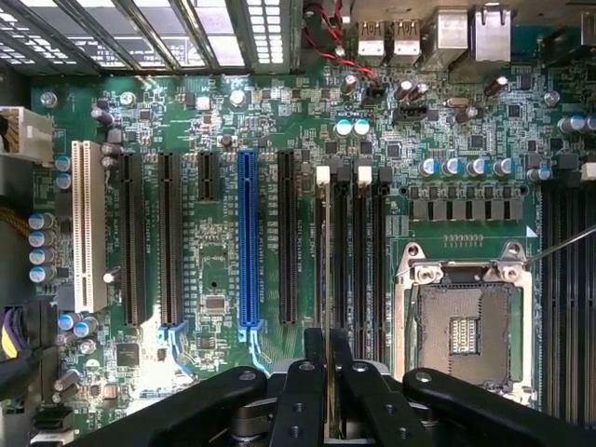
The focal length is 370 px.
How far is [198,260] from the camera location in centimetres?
19.7

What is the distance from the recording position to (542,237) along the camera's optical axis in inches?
7.85

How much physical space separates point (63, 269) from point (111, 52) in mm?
114

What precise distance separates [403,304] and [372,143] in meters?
0.09

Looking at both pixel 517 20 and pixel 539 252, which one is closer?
pixel 517 20

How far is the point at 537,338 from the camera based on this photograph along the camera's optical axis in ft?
0.66

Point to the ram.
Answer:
[326, 270]

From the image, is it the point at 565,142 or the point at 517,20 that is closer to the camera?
the point at 517,20

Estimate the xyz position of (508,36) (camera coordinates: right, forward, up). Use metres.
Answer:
(0.098, 0.167, 0.088)

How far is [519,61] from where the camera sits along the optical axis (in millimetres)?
197

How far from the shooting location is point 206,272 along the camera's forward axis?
197 millimetres

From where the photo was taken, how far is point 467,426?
0.288 feet

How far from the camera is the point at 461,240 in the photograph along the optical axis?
7.80 inches

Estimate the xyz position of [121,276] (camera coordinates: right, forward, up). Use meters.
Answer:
(-0.090, 0.187, -0.025)

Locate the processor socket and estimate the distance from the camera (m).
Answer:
(463, 326), 0.198 m

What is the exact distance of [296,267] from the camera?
0.20m

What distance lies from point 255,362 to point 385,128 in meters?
0.14

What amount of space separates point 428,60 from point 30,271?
229 mm
